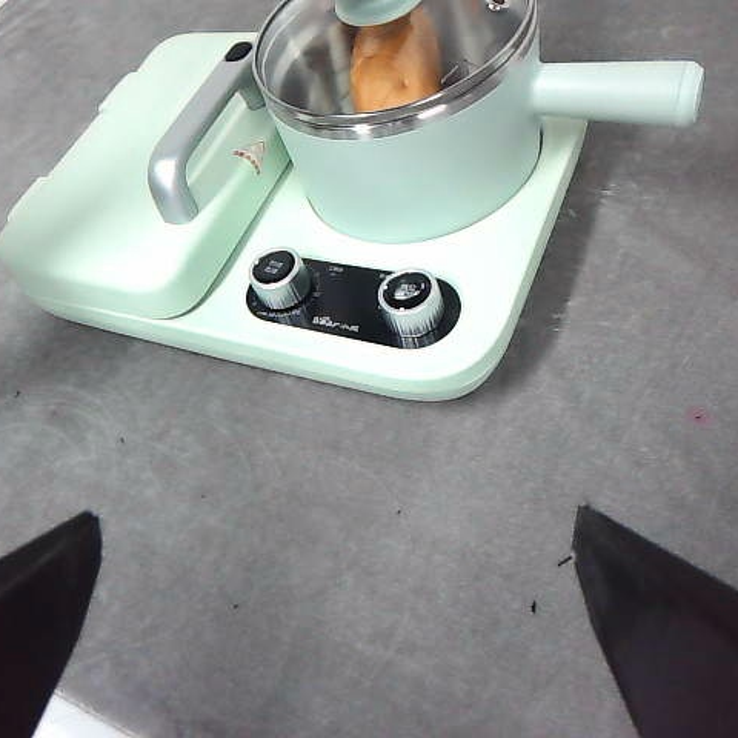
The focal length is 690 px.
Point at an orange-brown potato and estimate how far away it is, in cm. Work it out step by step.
Pixel: (397, 53)
Opposite edges: (351, 69), (438, 50)
Size in the image = √((438 - 351)² + (69 - 50)²) = 89 px
True size ≈ 5.0 cm
Depth = focal length × true size / size in the image = 690 × 5.0 / 89 = 38.8 cm
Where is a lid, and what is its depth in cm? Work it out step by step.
Pixel: (309, 60)
Opposite edges: (255, 69), (503, 69)
Size in the image = 503 - 255 = 248 px
True size ≈ 14.1 cm
Depth = focal length × true size / size in the image = 690 × 14.1 / 248 = 39.2 cm
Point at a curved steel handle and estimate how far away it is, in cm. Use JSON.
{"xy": [229, 77], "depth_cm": 43.8}
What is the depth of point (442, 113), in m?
0.35
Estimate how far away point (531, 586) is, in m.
0.34
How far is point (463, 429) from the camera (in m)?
0.40
